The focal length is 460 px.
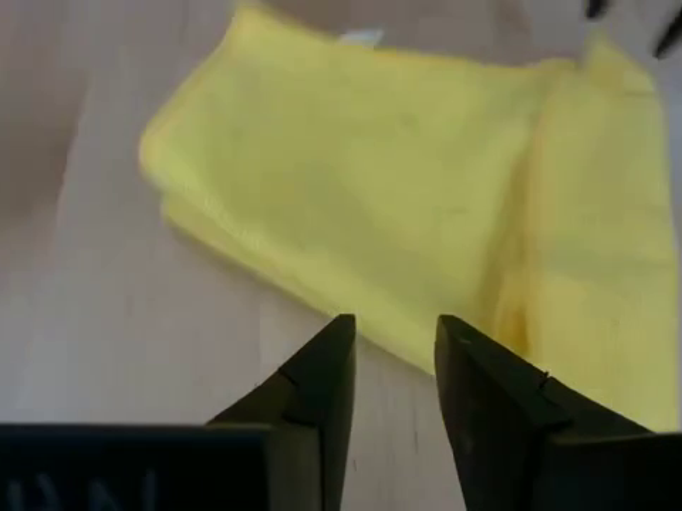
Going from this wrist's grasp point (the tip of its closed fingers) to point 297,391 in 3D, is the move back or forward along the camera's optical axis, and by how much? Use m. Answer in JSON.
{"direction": "back", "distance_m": 0.041}

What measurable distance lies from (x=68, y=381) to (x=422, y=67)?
0.22 metres

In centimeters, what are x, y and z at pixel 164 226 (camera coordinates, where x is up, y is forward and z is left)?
(1.3, 21.0, 8.0)

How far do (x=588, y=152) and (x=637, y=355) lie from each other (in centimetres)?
9.7

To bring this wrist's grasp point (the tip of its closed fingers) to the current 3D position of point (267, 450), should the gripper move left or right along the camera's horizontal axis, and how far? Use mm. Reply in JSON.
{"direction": "left", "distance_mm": 19}

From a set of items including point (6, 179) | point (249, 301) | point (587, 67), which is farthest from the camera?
point (587, 67)

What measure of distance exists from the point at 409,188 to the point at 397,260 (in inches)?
1.46

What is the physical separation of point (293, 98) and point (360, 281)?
0.11 metres

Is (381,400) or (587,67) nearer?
(381,400)

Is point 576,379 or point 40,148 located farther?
point 40,148

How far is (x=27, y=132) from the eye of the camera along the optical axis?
0.23 meters

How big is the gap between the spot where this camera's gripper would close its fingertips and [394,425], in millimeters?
77

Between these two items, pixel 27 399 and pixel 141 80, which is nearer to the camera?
pixel 27 399

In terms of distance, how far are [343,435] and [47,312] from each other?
0.17 meters

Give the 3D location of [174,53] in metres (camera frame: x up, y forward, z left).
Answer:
(0.114, 0.261, 0.094)

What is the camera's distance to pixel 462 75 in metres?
0.24

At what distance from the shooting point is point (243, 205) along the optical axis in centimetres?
20.9

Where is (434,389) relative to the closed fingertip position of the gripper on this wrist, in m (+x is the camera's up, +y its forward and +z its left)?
(-0.032, 0.069, -0.023)

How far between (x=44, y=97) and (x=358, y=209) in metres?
0.18

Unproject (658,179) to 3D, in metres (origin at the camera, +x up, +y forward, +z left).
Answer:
(0.036, 0.210, -0.149)

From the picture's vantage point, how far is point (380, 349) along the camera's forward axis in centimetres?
18.5

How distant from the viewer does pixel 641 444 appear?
4.0 centimetres

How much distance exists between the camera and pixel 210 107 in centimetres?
23.3

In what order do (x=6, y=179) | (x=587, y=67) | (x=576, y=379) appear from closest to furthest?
(x=576, y=379) → (x=6, y=179) → (x=587, y=67)

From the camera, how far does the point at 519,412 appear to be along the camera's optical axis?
0.06 meters

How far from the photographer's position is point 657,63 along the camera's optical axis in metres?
0.26

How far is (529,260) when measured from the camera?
18.9 cm
